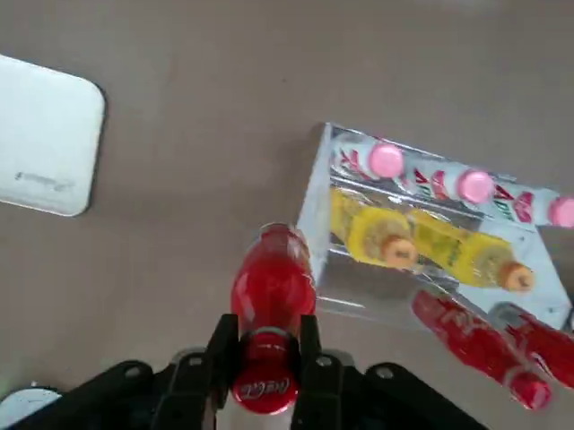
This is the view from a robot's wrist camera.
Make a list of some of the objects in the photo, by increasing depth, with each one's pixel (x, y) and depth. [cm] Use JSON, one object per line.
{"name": "yellow bottle", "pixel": [370, 235], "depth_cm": 34.2}
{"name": "yellow bottle", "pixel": [482, 260], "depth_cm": 36.9}
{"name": "clear bottle with pink cap", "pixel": [367, 157], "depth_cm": 42.2}
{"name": "clear bottle with pink cap", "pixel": [436, 179], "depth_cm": 48.1}
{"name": "clear bottle with pink cap", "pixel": [515, 202], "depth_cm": 51.3}

